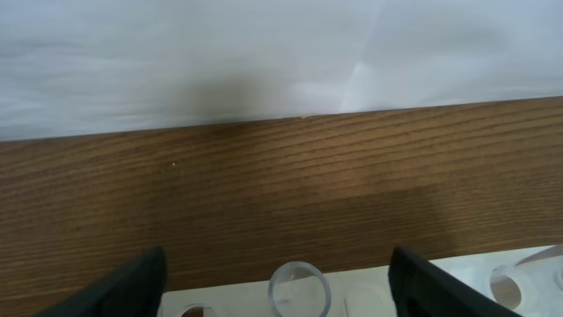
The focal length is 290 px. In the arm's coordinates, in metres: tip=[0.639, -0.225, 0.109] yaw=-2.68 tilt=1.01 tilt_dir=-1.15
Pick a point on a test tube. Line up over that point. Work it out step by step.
Test tube: pixel (299, 288)
Where the gripper would land: (272, 295)
Offset right in the picture ≈ 0.018 m
Offset up in the picture ≈ 0.005 m
Picture right, in the arm's axes = (cos(yaw), sin(yaw)) = (cos(-2.68), sin(-2.68)) = (-0.895, -0.445)
Picture up, in the arm's axes = (-sin(yaw), cos(yaw)) = (0.445, -0.895)
Move = offset right × picture right + offset up × picture up = 0.018 × (-0.895, -0.445) + 0.005 × (0.445, -0.895) = (-0.014, -0.012) m
Goal = tip + move = (0.639, -0.225) + (-0.014, -0.012) = (0.625, -0.237) m
Distance to move = √((-0.014)² + (-0.012)²) = 0.018 m
Lined up before moving (within 0.02 m)? 0.018 < 0.02, so yes
